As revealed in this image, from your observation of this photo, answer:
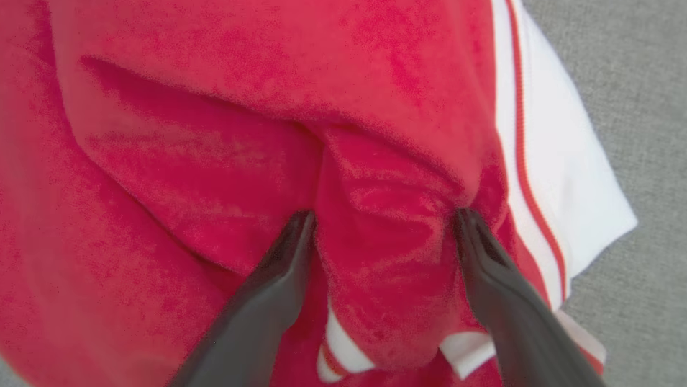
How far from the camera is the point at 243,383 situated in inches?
2.51

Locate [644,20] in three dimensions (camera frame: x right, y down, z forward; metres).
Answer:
(0.115, -0.066, 0.122)

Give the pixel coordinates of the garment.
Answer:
[199, 130]

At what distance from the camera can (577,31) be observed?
4.88 inches

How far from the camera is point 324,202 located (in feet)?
0.330

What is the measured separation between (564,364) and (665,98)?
11.9 cm

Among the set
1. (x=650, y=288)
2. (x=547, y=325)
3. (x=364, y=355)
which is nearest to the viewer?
(x=547, y=325)

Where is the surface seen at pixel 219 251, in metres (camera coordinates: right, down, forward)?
(-0.036, 0.017, 0.104)

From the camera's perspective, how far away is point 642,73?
120 millimetres

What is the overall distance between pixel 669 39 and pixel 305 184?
0.480 feet

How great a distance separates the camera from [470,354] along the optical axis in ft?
0.310

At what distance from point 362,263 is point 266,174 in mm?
39

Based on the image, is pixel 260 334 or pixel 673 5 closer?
pixel 260 334

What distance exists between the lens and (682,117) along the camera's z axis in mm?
116

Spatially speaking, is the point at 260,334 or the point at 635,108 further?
the point at 635,108

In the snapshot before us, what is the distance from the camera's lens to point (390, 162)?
3.53 inches

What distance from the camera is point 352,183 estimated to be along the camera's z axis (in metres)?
0.092
